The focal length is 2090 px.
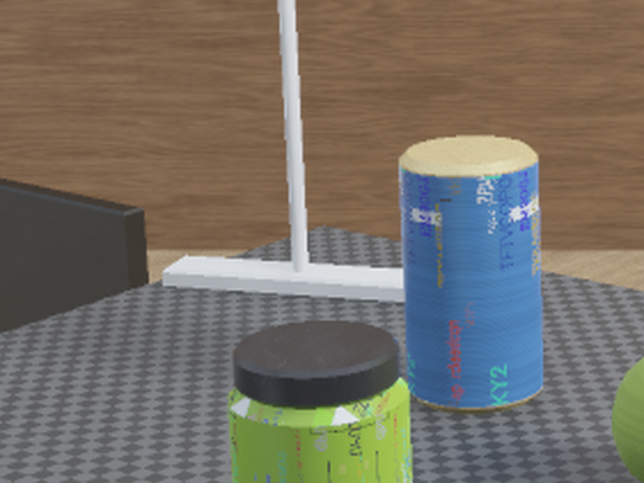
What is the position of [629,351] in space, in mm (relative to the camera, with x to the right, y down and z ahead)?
(157, 56, 1066)

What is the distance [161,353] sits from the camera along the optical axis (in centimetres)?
110.2

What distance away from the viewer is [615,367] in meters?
1.044

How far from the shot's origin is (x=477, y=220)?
37.86 inches

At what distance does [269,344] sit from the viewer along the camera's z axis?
0.812m

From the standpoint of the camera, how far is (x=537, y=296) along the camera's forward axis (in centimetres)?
99.2

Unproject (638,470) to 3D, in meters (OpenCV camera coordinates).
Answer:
(0.131, 0.095, 0.868)

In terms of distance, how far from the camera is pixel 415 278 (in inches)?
38.77

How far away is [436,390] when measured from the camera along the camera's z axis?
992 mm

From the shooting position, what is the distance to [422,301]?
98.4cm

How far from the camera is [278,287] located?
118.5 centimetres
